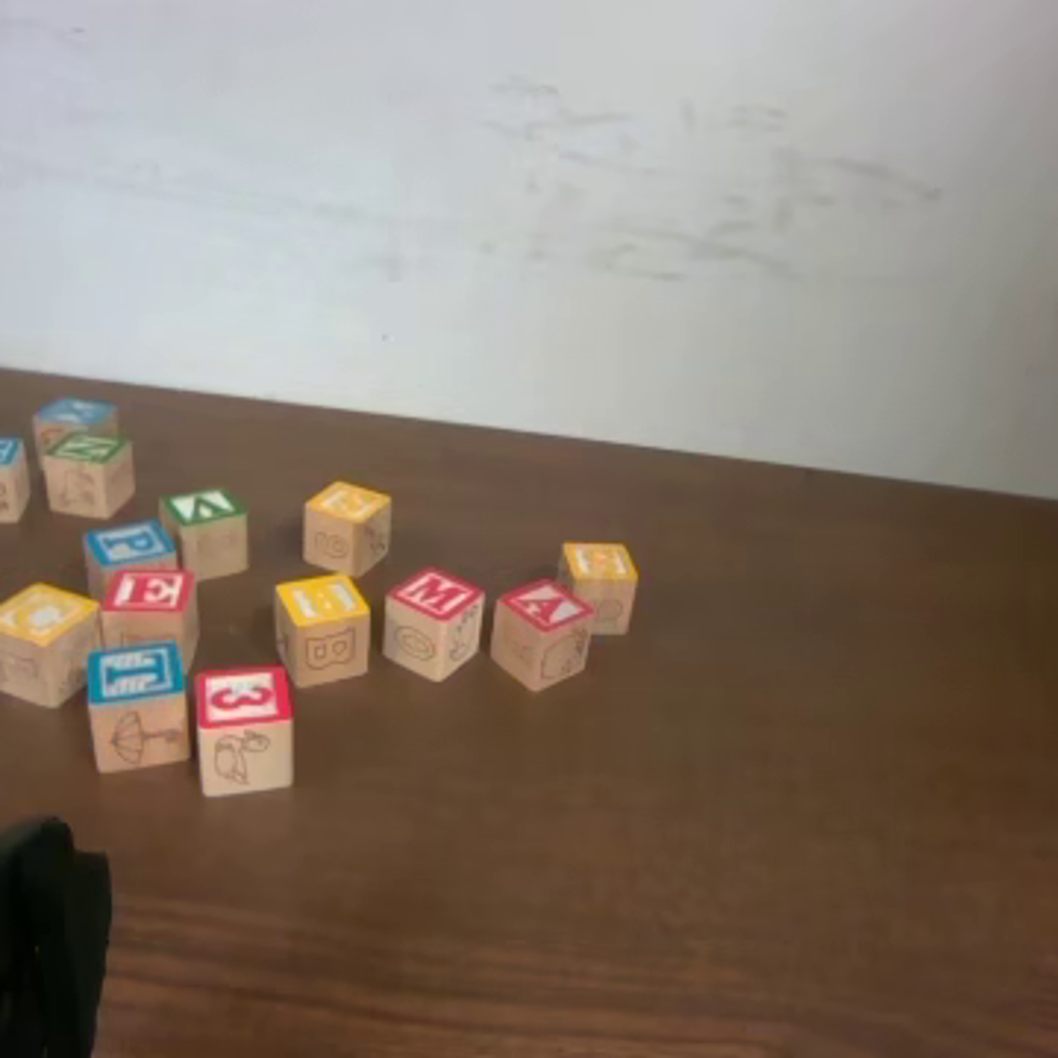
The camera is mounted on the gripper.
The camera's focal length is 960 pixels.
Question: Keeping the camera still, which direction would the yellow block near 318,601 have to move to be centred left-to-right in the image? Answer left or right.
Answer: right

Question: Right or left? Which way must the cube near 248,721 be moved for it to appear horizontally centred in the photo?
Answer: right

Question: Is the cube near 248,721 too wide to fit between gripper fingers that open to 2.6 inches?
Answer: no

